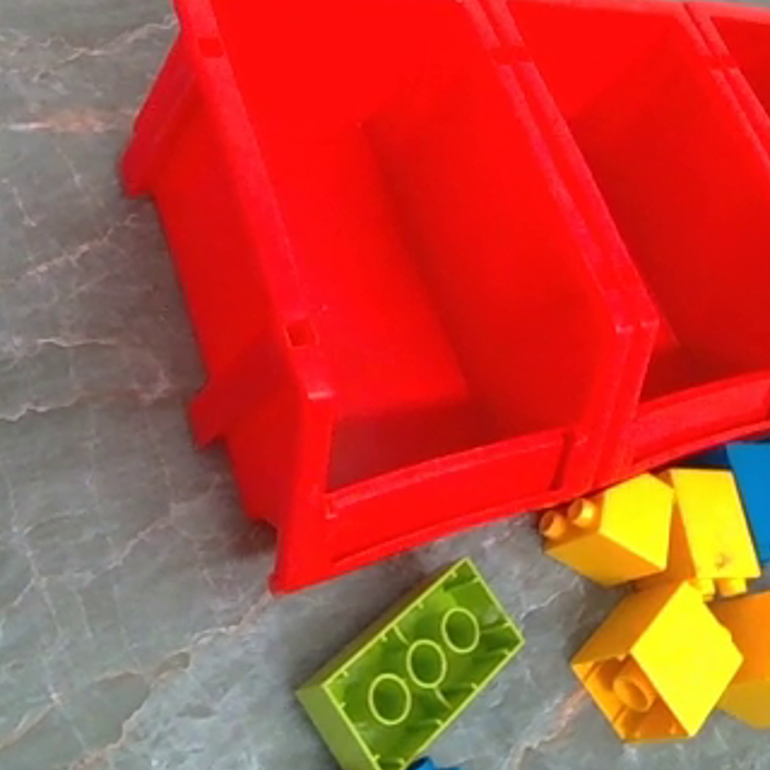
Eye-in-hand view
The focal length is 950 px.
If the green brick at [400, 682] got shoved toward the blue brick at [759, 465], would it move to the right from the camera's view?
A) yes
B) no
A
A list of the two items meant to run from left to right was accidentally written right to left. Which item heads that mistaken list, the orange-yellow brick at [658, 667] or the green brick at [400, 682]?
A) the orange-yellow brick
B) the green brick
A
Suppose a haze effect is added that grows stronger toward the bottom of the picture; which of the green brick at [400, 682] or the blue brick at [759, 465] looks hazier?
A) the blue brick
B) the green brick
B
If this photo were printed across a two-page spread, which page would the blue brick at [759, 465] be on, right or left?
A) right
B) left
A
